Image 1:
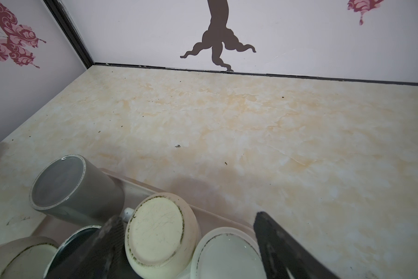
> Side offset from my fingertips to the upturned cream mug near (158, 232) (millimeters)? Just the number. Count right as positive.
-33
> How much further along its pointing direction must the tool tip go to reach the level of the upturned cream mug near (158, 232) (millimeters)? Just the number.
50
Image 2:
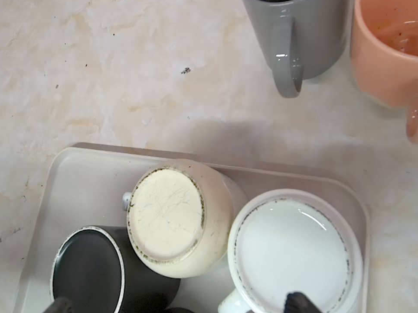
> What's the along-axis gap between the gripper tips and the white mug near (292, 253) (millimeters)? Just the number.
74
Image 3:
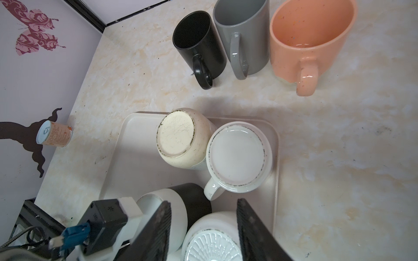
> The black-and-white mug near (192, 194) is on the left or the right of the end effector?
left
